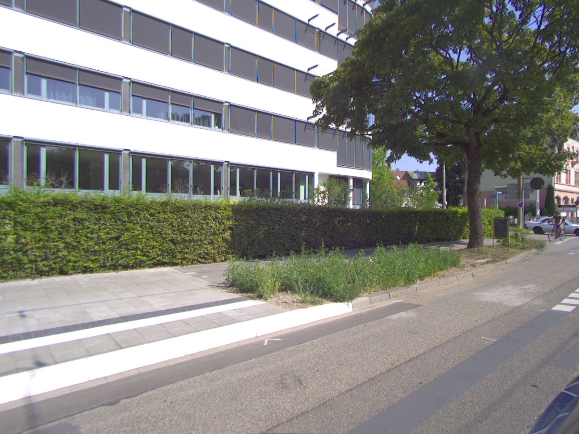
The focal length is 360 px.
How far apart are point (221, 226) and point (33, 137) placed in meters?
9.27

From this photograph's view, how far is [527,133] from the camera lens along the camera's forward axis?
547 inches

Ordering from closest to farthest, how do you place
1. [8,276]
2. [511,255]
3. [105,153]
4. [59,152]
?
[8,276] < [511,255] < [59,152] < [105,153]

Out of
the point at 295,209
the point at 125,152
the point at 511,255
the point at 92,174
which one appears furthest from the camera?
the point at 92,174

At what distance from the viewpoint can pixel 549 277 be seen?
8.93 meters

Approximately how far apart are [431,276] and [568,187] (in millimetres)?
57419

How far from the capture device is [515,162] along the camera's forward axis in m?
16.4

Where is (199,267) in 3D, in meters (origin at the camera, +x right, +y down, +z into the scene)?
(-2.30, 1.25, 9.19)

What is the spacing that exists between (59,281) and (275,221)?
6075 mm

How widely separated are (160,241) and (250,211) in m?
2.79

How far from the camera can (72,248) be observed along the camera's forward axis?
25.5ft

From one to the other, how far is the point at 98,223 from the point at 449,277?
8189 millimetres

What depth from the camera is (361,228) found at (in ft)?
46.9

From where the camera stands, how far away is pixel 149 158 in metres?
19.2

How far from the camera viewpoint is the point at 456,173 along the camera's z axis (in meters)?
57.8

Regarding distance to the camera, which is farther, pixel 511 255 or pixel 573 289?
pixel 511 255

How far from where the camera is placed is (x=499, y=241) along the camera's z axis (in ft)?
55.9

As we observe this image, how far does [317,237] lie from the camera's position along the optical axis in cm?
1255

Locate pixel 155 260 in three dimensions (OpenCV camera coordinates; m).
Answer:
(-3.38, 1.05, 9.01)

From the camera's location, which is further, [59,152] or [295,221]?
[59,152]

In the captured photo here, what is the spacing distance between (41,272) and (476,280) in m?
9.82

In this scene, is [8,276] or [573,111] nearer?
[8,276]

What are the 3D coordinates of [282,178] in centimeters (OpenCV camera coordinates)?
(-52, -259, 2503)
